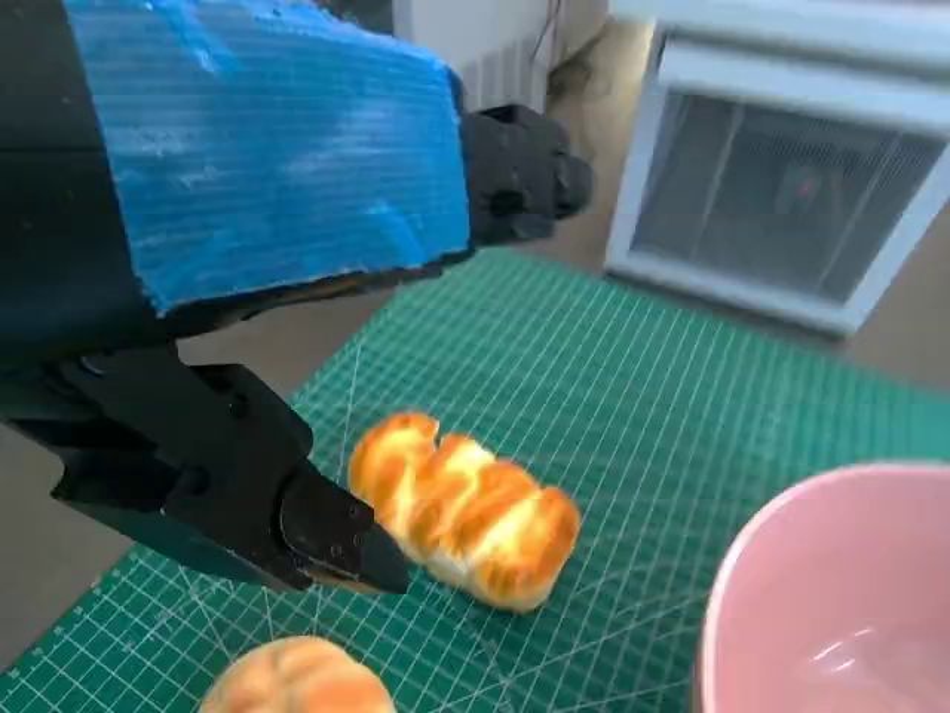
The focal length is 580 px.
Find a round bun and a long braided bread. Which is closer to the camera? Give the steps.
Round bun: pixel (294, 681), depth ≈ 19.8 cm
Long braided bread: pixel (463, 510), depth ≈ 26.2 cm
Depths: 19.8 < 26.2
Closer: round bun
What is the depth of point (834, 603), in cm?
23.4
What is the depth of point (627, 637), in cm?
25.6
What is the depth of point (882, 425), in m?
0.342
